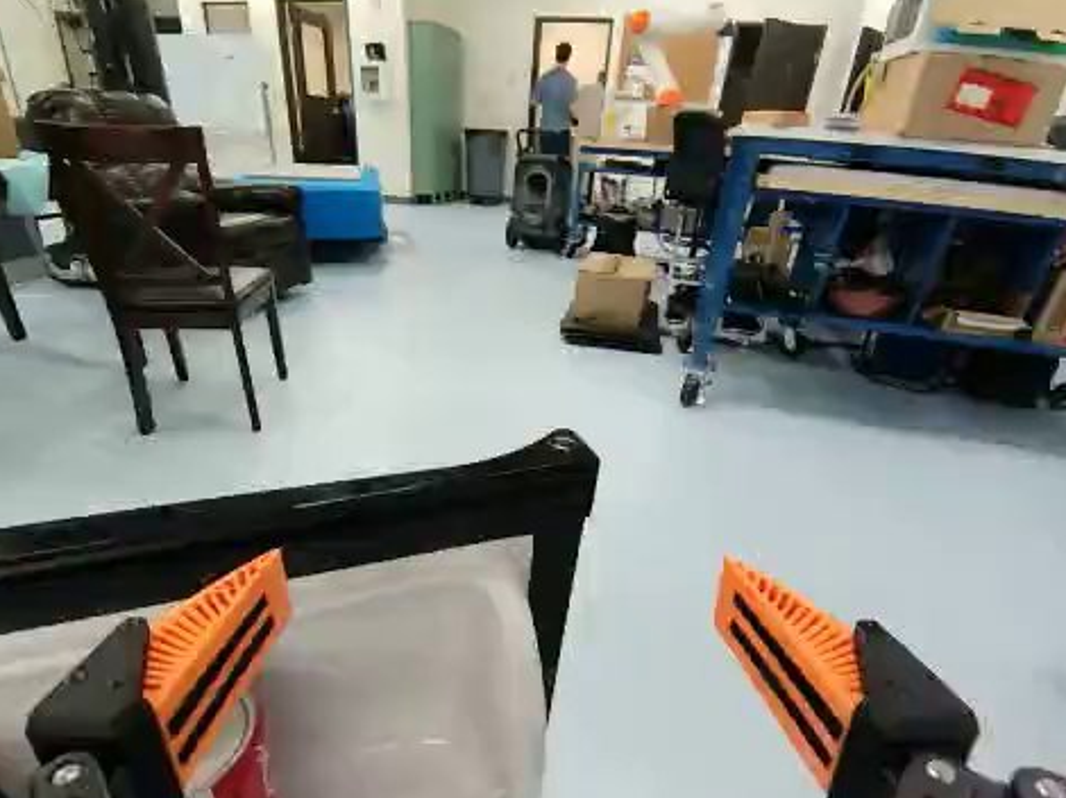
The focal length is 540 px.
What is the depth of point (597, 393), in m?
2.314
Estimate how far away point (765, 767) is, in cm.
95.5
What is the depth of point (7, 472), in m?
1.575
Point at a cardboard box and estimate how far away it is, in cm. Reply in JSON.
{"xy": [611, 291], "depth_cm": 286.7}
